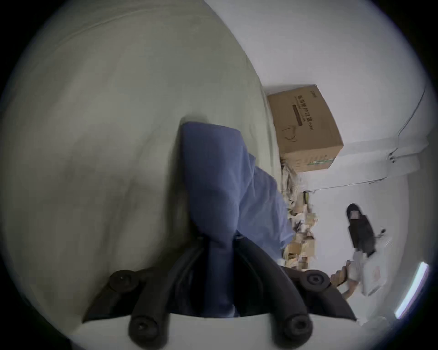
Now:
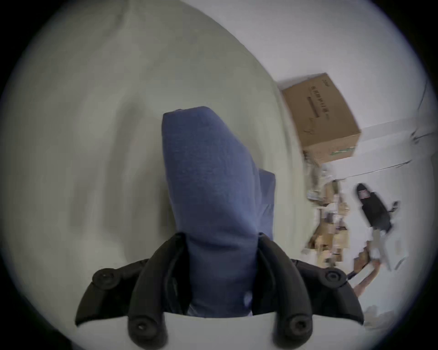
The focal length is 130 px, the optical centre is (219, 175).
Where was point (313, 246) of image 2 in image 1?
[282, 255]
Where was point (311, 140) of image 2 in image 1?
[291, 147]
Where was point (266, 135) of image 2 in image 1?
[253, 124]
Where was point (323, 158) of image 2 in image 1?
[300, 167]
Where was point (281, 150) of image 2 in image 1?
[266, 148]
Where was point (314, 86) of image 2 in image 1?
[300, 96]
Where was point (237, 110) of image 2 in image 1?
[225, 80]
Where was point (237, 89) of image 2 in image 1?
[228, 64]
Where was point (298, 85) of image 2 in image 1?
[284, 93]
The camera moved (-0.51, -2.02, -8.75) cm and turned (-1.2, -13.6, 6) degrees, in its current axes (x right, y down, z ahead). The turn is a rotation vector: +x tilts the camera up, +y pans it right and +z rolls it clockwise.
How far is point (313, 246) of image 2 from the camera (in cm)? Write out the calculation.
Same point in image 1: (282, 255)
Lens distortion: too large to triangulate
Estimated depth ≈ 106.1 cm
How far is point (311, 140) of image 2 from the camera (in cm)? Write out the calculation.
Same point in image 1: (291, 147)
Lens distortion: too large to triangulate
Estimated depth ≈ 73.7 cm
